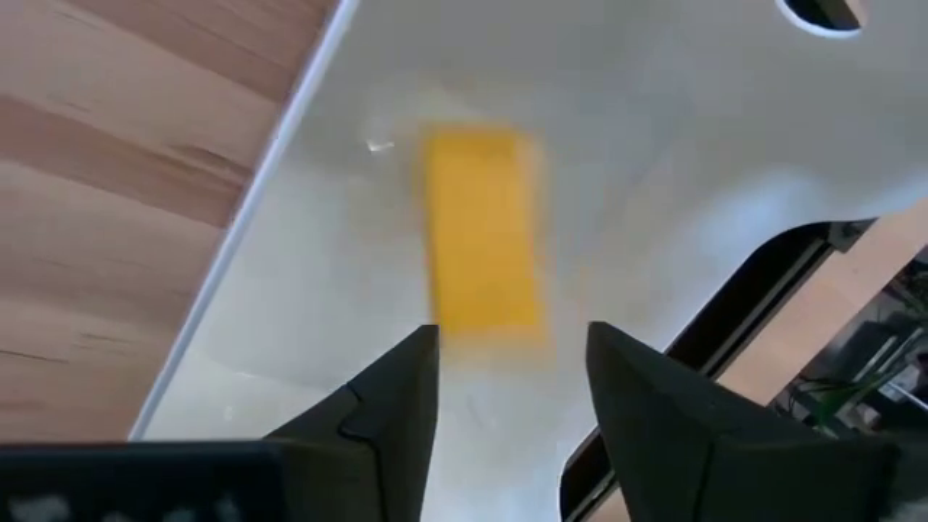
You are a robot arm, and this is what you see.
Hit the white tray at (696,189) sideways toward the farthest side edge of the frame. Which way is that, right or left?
left
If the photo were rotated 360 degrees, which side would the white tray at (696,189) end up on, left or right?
right
